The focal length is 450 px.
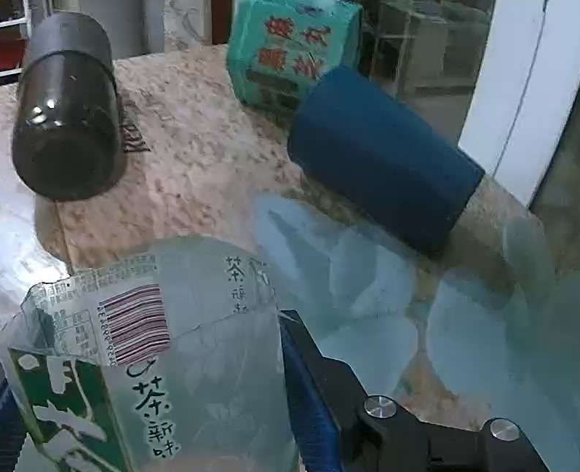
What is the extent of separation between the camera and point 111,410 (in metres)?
0.064

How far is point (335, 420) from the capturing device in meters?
0.080

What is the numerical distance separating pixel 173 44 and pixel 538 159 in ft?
3.964

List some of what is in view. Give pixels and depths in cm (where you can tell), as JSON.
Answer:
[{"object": "clear plastic cup", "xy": [169, 420]}, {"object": "green packet", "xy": [290, 49], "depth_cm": 31.5}, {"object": "black bottle", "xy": [68, 114], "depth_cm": 22.2}, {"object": "dark blue cylinder", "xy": [384, 158], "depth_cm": 25.7}]

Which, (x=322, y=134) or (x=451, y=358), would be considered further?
(x=322, y=134)

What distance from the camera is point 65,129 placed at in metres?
0.219

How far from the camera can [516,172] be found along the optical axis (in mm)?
661

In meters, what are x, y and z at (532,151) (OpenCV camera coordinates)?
(0.391, -0.119, 0.623)

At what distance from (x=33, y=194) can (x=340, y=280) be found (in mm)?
203

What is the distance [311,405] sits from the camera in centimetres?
8.7

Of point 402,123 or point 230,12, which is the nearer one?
point 402,123

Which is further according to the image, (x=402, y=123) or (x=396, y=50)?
(x=396, y=50)

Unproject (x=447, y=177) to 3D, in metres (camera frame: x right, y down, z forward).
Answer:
(0.093, -0.032, 0.248)

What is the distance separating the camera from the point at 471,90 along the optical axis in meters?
2.451

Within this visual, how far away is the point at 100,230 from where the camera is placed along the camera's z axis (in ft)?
0.806

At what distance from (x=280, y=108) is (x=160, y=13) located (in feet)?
4.738

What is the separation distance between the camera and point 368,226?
28.6 centimetres

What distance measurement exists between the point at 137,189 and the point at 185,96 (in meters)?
0.139
